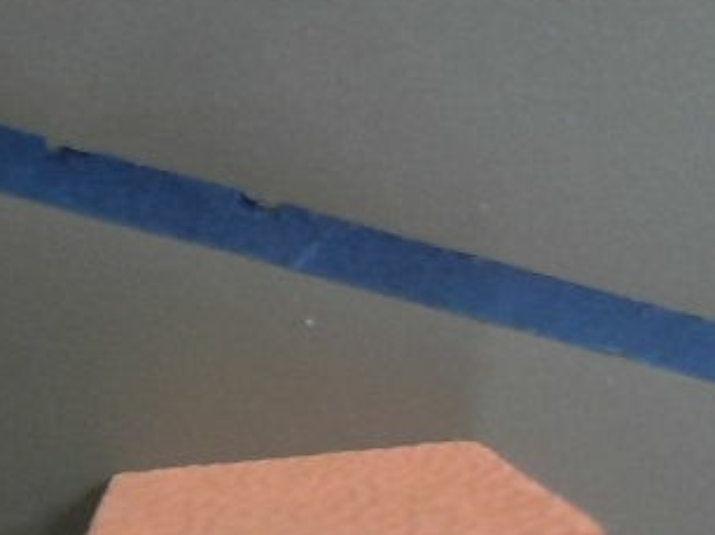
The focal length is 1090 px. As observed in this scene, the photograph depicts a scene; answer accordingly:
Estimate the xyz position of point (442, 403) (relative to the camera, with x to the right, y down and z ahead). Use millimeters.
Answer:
(14, 23, 179)

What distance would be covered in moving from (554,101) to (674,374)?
50 mm

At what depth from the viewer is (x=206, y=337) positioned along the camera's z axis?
174 mm

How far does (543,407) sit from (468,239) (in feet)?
0.10

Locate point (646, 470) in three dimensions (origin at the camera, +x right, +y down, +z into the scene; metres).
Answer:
(0.049, 0.035, 0.184)

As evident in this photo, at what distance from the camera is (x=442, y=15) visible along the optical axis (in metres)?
0.18

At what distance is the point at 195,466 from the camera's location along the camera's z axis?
17.4cm

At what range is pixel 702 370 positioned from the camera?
18.4 cm

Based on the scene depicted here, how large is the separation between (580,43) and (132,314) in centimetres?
8.5

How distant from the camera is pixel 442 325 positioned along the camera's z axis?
0.587 feet

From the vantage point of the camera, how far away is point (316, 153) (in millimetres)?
176

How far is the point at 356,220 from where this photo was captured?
177mm

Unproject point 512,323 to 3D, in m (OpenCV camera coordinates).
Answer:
(0.026, 0.009, 0.180)

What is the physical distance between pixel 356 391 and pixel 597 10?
74mm

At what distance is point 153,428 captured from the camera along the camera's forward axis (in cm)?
17.3

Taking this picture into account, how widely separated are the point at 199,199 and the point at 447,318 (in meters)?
0.04

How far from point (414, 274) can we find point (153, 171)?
1.77 inches

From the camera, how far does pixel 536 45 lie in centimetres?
17.9
